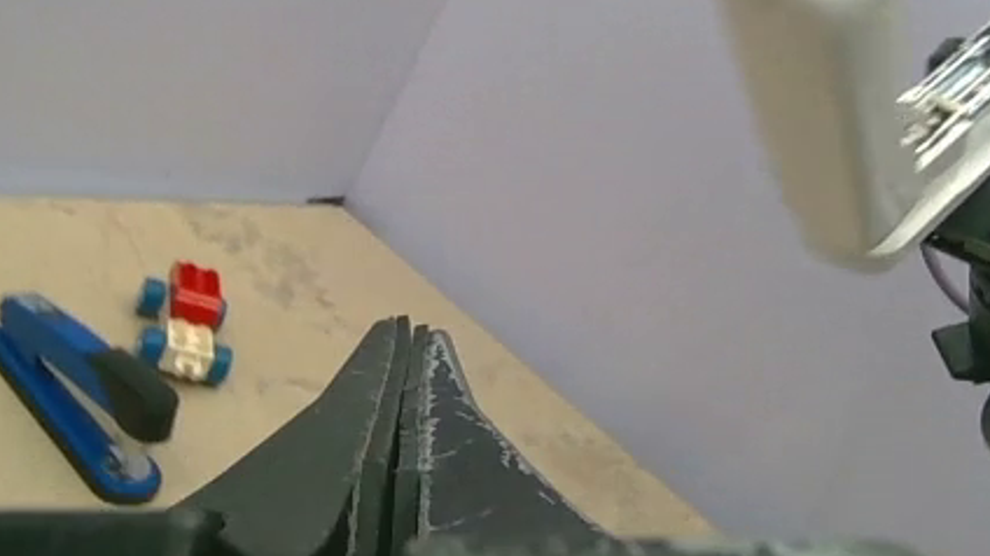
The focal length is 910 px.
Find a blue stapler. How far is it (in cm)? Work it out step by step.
Pixel: (75, 381)
Edges: (43, 425), (131, 356)
Apparent size = √((131 − 43)² + (425 − 356)²) = 112 px
Real size ≈ 6.5 cm
Distance from the camera = focal length × real size ÷ apparent size = 910 × 6.5 ÷ 112 = 52.8 cm
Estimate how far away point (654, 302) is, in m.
0.884
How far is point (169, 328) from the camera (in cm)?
61.1
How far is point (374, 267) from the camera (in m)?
0.944
